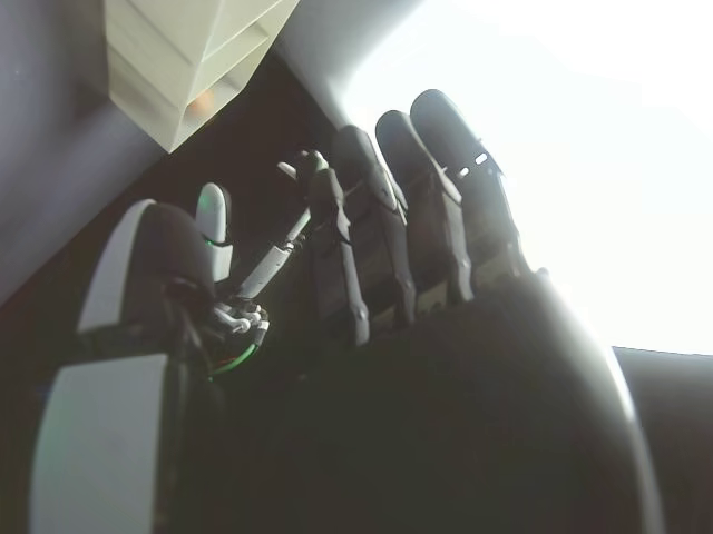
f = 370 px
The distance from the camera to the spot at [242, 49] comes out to 35.3 centimetres.
